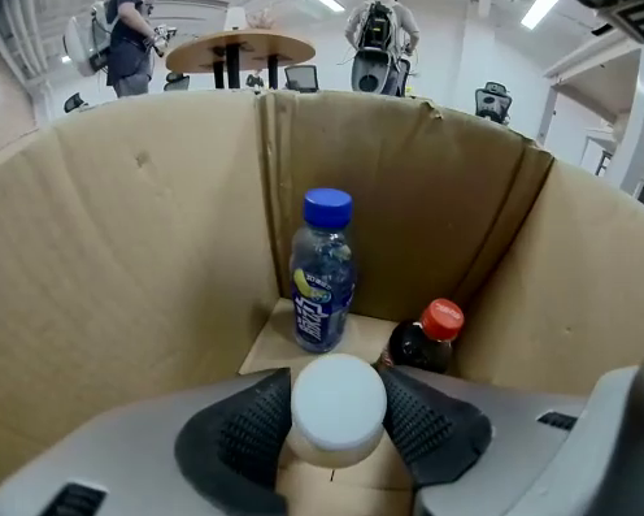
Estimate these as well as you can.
dark red-capped bottle (x, y) ... (430, 337)
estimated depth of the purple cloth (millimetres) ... Not in view
